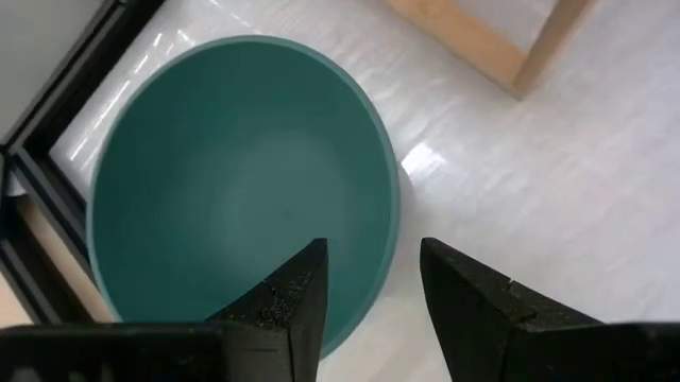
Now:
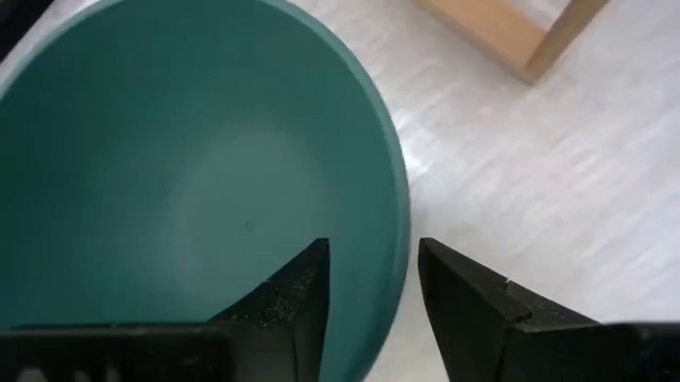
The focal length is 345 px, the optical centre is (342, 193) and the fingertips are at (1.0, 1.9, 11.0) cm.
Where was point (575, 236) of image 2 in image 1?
[557, 227]
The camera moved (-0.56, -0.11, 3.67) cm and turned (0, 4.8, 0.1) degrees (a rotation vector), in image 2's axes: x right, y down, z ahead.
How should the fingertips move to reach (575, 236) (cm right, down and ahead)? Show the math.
In image 1: (557, 227)
Lens distortion: small
With the camera's turn undone = (557, 227) rotated by (0, -4.8, -0.1) degrees = (519, 225)
Parallax in x = 519 - 575 = -56 px
Pixels from centre = 519 - 342 = 177 px
Depth = (focal length * move right - pixels from centre * move ahead) / parallax = (345 * (-0.56) - 177 * 3.67) / (-56) = (-193.2 - 649.59) / (-56) = -842.79 / (-56) = 15.0 cm
Right of the camera = (x - centre x) * depth / focal length = (575 - 342) * 15.0 / 345 = 10.1 cm
Down from the camera = (y - centre y) * depth / focal length = (236 - 193) * 15.0 / 345 = 1.9 cm
Offset = (right, down, depth) - fingertips = (10.1, 1.9, 15.0) - (1.0, 1.9, 11.0) = (9.1, 0.0, 4.0) cm
Between the fingers? no
